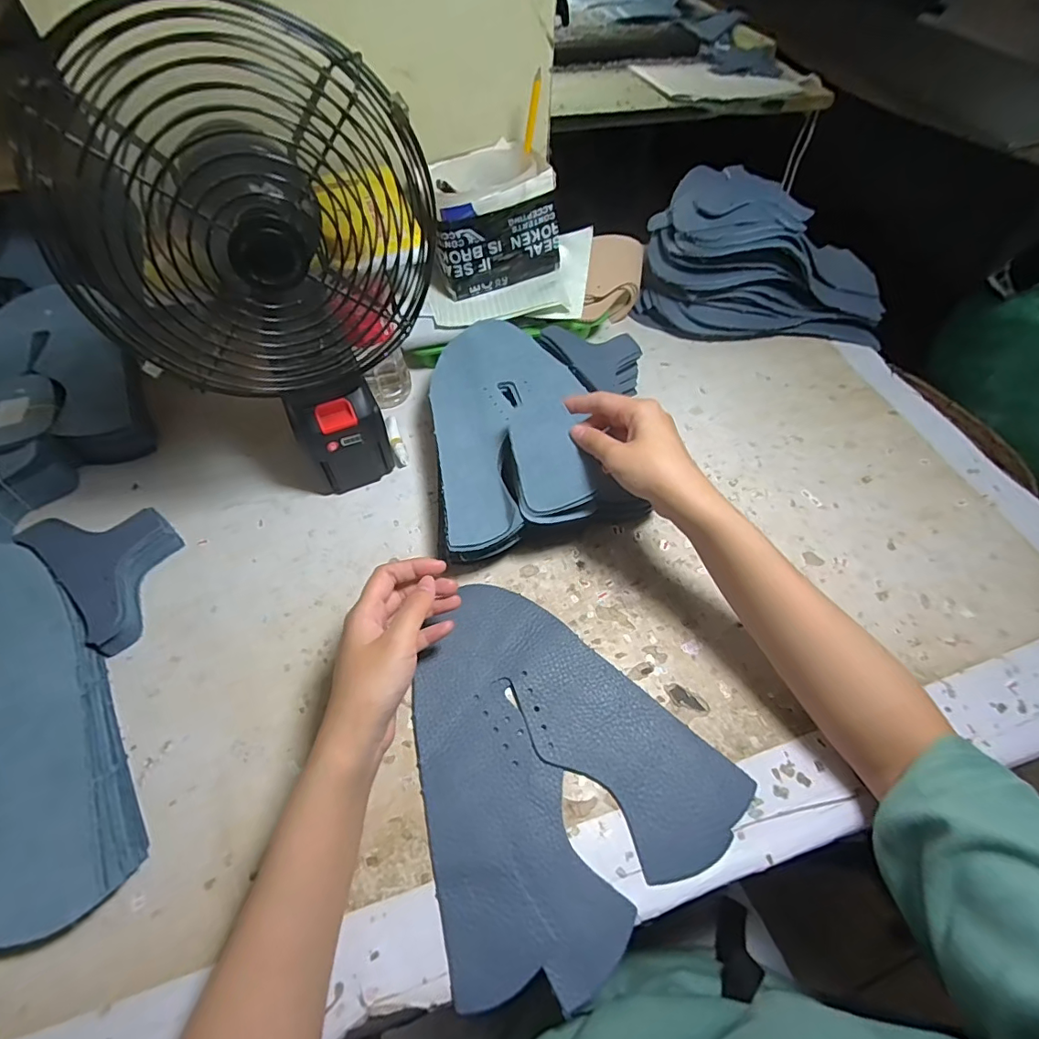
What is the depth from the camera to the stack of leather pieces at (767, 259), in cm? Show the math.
Opposite edges: (634, 307), (884, 308)
Physical size parallel to the image plane ≈ 29.7 cm
Apparent size = √((884 − 634)² + (308 − 307)²) = 250 px
Focal length ≈ 510 px
Distance = focal length × physical size / apparent size = 510 × 29.7 / 250 = 60.6 cm
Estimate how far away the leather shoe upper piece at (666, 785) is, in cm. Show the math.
Opposite edges: (484, 585), (484, 1013)
Physical size parallel to the image plane ≈ 31.2 cm
Apparent size = 1013 − 585 = 428 px
Distance = focal length × physical size / apparent size = 510 × 31.2 / 428 = 37.2 cm
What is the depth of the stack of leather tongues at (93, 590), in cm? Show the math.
Opposite edges: (40, 520), (129, 647)
Physical size parallel to the image plane ≈ 13.2 cm
Apparent size = √((129 − 40)² + (647 − 520)²) = 155 px
Distance = focal length × physical size / apparent size = 510 × 13.2 / 155 = 43.4 cm
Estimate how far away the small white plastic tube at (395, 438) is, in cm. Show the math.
Opposite edges: (388, 416), (405, 467)
Physical size parallel to the image plane ≈ 5.5 cm
Apparent size = √((405 − 388)² + (467 − 416)²) = 54 px
Distance = focal length × physical size / apparent size = 510 × 5.5 / 54 = 51.9 cm
